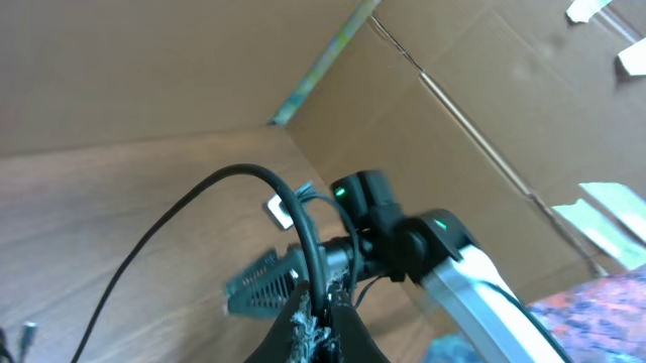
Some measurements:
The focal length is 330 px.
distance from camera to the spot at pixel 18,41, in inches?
About 17.1 inches.
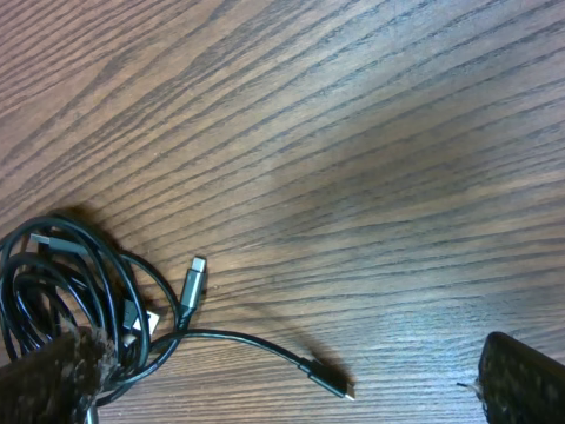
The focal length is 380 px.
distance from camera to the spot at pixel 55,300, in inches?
About 10.1 inches.
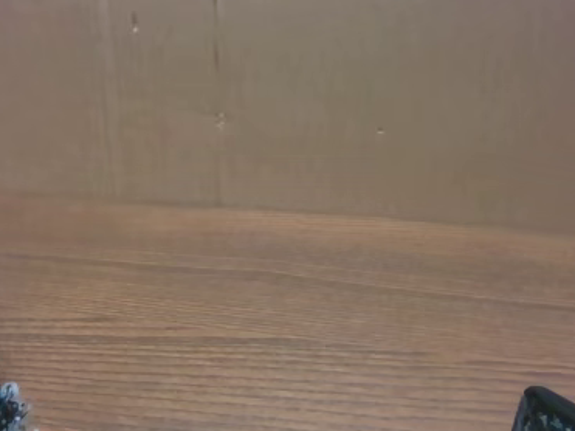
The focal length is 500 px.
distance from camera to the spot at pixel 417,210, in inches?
About 24.8 inches.
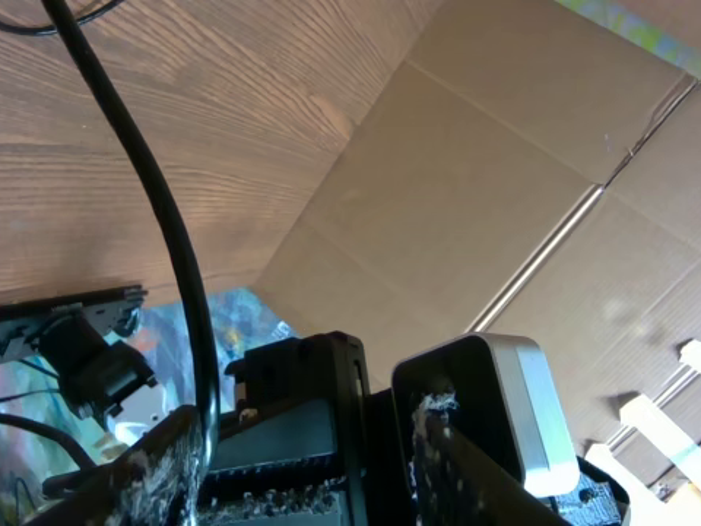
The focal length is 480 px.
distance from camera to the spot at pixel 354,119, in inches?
About 37.2 inches.
